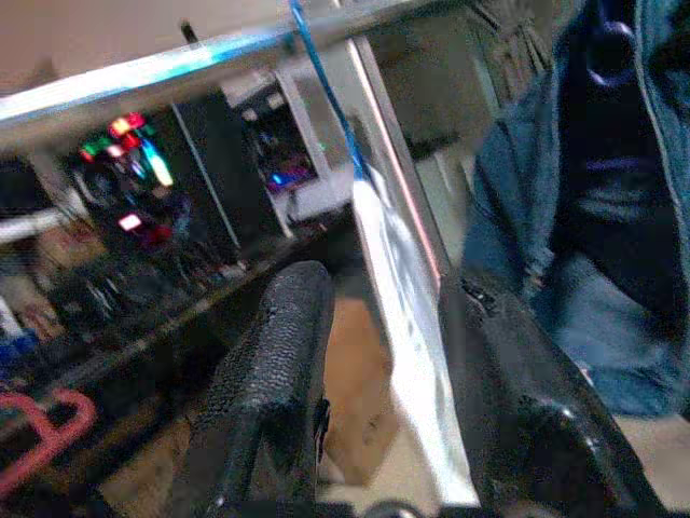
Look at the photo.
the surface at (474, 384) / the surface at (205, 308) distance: 87.8 centimeters
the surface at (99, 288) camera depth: 99.0 centimeters
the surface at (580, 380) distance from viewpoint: 6.1 centimeters
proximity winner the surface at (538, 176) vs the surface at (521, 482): the surface at (521, 482)
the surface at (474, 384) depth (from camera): 7.3 centimeters
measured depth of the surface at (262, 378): 6.2 centimeters
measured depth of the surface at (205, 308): 88.8 centimeters
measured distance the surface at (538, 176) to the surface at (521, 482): 36.3 centimeters
